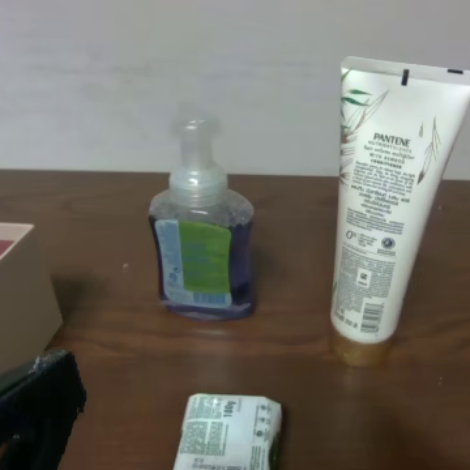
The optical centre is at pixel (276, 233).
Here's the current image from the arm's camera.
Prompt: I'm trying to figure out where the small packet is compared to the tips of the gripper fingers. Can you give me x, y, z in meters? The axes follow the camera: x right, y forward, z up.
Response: (-0.025, 0.146, -0.073)

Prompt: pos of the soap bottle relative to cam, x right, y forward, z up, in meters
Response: (-0.054, 0.301, 0.014)

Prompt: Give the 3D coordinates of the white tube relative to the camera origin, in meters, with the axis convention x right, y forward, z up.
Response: (0.068, 0.227, 0.072)

